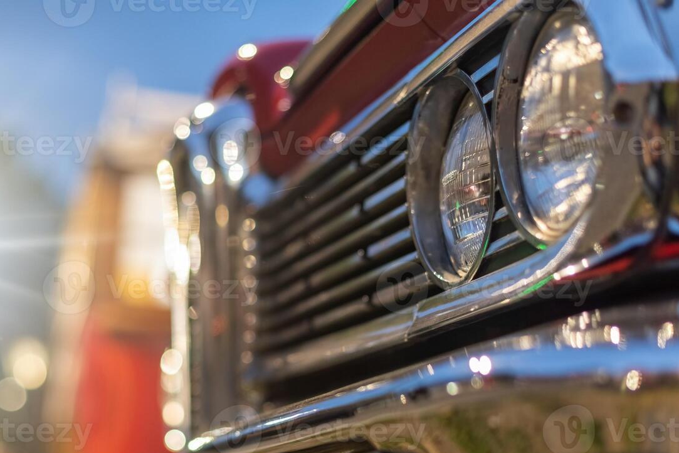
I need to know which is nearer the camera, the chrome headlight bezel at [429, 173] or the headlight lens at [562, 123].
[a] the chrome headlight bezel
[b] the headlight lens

b

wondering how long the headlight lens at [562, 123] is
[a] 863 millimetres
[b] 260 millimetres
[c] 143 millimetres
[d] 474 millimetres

c

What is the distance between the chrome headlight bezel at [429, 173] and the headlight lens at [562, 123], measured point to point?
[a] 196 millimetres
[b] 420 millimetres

a

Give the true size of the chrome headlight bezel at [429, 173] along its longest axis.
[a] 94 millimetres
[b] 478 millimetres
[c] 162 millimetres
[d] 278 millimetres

c

